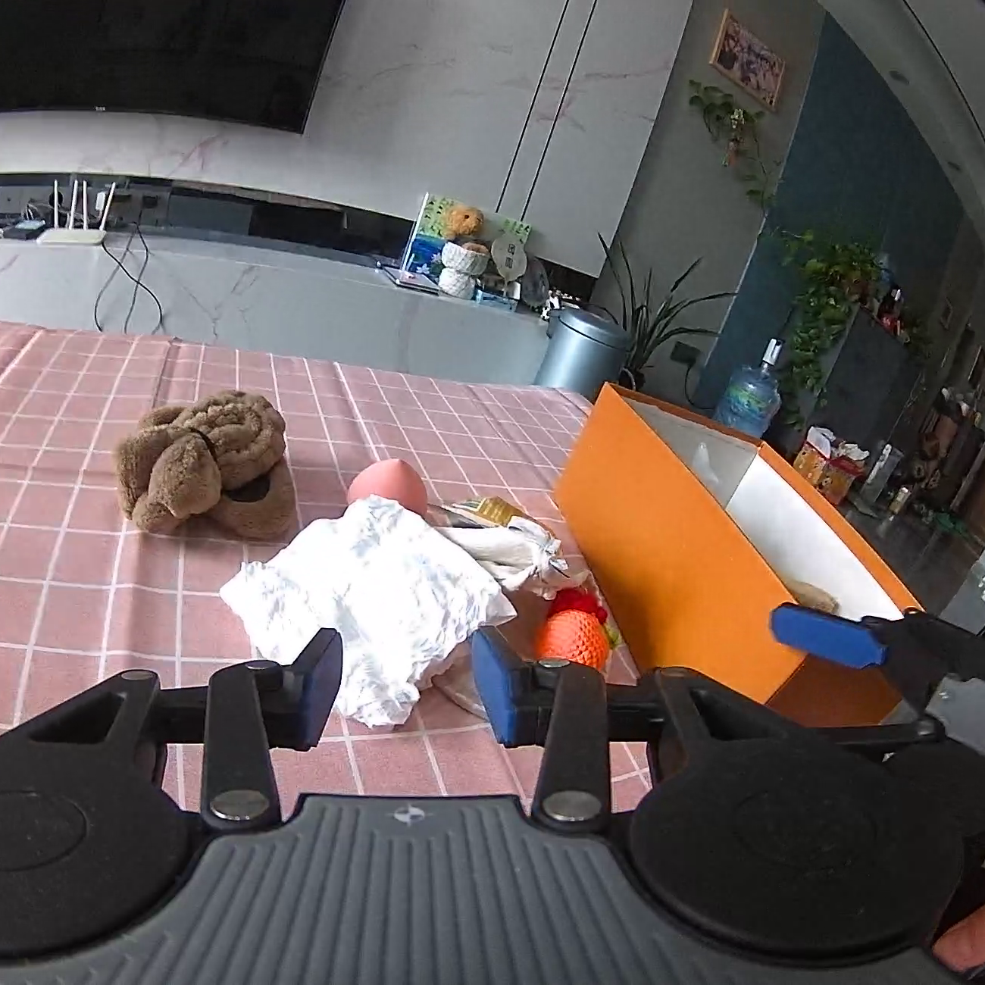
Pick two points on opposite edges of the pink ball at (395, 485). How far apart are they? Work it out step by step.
True span: about 4.8 cm
Endpoints: (354, 478), (425, 491)
Span in pixels = sqrt((425 - 354)^2 + (491 - 478)^2) = 72 px
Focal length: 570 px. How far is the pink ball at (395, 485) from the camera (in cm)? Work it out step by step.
Distance = focal length * true span / span in pixels = 570 * 4.8 / 72 = 38.0 cm
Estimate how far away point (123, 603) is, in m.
0.271
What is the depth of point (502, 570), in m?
0.295
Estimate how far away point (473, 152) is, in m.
1.595
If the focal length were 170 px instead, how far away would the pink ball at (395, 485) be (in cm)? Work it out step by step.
Distance = focal length * true span / span in pixels = 170 * 4.8 / 72 = 11.3 cm
